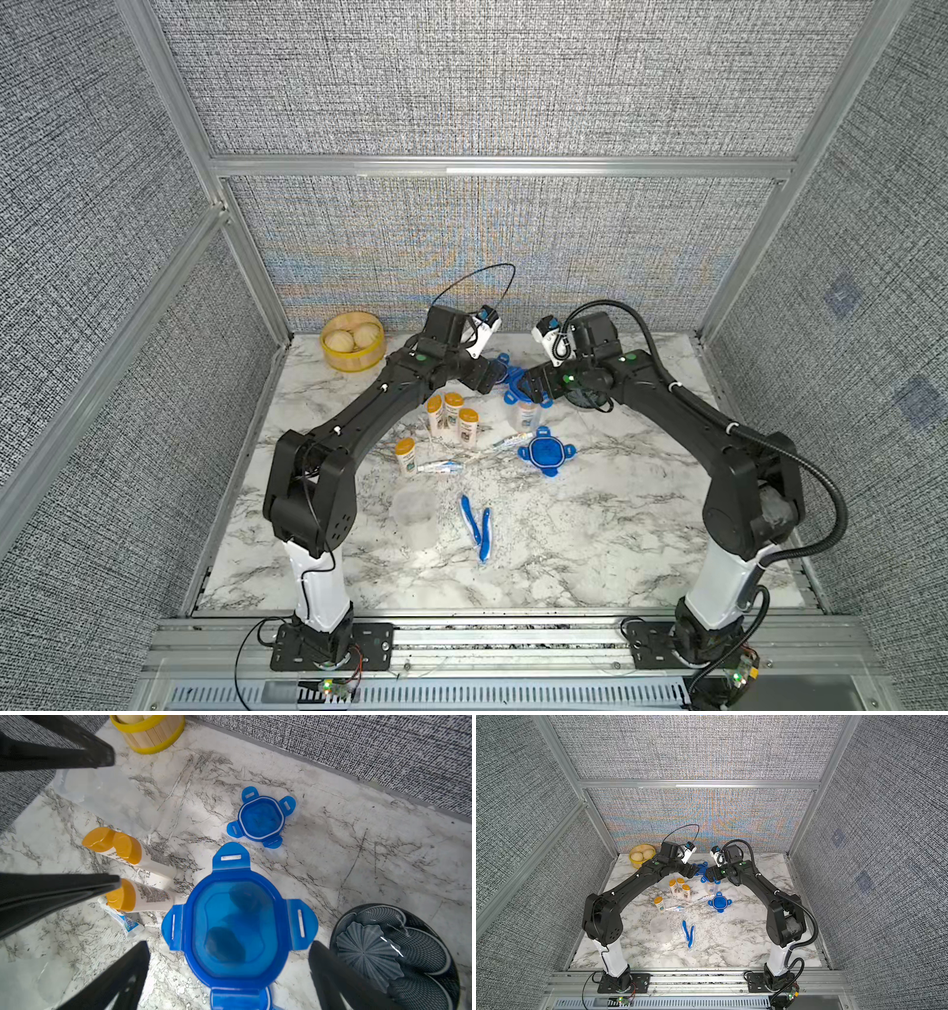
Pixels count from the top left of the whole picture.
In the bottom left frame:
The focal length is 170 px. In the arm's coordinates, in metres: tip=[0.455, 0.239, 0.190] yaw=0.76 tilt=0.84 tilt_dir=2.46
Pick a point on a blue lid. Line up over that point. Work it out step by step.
Blue lid: pixel (237, 927)
Spot straight below the gripper: (237, 945)
Gap right in the picture ≈ 0.000 m
Gap up in the picture ≈ 0.013 m
Picture right, in the arm's axes = (cos(yaw), sin(yaw)) = (cos(0.76), sin(0.76)) = (0.725, 0.689)
Picture up, in the arm's axes = (-sin(yaw), cos(yaw)) = (-0.689, 0.725)
Move = gap right × picture right + gap up × picture up = 0.000 × (0.725, 0.689) + 0.013 × (-0.689, 0.725) = (-0.009, 0.009) m
Goal = tip + move = (0.455, 0.239) + (-0.009, 0.009) = (0.446, 0.248) m
Distance to move = √((-0.009)² + 0.009²) = 0.013 m
Lined up already (within 0.02 m)? 0.013 < 0.02, so yes
